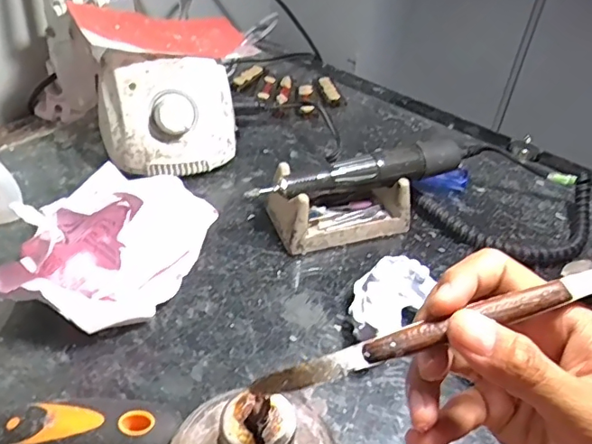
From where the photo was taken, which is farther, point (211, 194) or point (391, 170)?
point (211, 194)

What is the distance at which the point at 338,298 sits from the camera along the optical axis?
0.356 meters

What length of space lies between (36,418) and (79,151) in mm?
274

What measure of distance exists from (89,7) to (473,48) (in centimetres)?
63.8

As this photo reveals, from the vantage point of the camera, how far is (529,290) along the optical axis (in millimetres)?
203

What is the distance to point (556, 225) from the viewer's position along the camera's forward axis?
1.432 feet

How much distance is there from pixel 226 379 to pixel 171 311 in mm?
61

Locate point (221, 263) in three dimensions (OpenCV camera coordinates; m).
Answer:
(-0.052, 0.030, 0.374)

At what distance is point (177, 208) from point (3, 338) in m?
0.134

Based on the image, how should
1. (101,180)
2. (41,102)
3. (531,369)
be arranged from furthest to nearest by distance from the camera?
(41,102), (101,180), (531,369)

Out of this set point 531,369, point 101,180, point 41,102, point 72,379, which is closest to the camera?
point 531,369

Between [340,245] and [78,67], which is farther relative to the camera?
[78,67]

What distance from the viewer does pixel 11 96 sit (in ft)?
1.614

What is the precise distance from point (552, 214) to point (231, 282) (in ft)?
0.917

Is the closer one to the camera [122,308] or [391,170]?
[122,308]

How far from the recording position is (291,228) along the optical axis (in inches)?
14.77

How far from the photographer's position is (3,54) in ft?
1.555

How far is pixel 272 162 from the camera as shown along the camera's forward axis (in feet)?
1.558

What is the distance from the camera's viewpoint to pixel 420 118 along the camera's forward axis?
559 mm

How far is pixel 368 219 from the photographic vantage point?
40.4 cm

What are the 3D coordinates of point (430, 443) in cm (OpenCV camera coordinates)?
(4.9, 8.1, 19.3)

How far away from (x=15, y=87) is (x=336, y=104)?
306 millimetres

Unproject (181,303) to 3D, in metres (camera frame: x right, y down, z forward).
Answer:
(-0.073, 0.052, 0.342)
